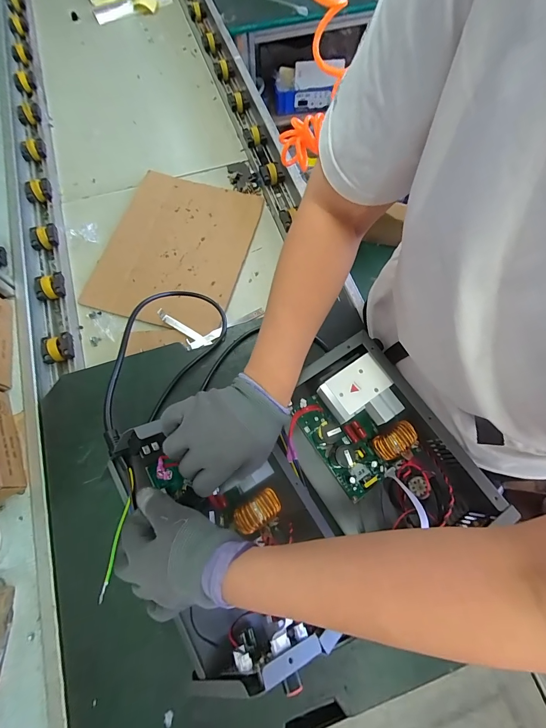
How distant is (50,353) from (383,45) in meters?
0.682

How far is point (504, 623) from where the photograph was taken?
19.5 centimetres

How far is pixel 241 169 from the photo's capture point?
0.864 m

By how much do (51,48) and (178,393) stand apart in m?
1.215

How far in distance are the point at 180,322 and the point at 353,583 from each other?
0.583 metres

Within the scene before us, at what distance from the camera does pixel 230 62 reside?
37.96 inches

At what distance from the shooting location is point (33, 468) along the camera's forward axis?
0.539m

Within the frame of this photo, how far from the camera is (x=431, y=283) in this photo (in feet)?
0.887

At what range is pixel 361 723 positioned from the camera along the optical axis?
0.428 meters

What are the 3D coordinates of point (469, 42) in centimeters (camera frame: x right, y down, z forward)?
(9.8, -16.0, 16.3)

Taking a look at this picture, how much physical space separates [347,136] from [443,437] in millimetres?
339

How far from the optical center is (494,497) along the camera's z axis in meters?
0.377

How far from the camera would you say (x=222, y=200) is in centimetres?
83.6

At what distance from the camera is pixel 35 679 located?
0.445 m

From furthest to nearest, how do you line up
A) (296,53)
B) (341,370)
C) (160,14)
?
(296,53) → (160,14) → (341,370)

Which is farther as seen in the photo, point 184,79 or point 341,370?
point 184,79

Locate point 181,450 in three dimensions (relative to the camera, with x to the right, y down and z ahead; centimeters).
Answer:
(-8.9, 8.5, 32.0)

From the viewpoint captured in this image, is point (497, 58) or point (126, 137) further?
point (126, 137)

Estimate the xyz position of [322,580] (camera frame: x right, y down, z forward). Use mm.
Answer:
(37, 160, 243)

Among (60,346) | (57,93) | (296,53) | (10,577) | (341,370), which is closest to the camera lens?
(341,370)

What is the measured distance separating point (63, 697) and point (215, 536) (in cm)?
40.2

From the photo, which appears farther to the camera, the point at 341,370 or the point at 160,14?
the point at 160,14

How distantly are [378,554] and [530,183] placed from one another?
0.846 feet
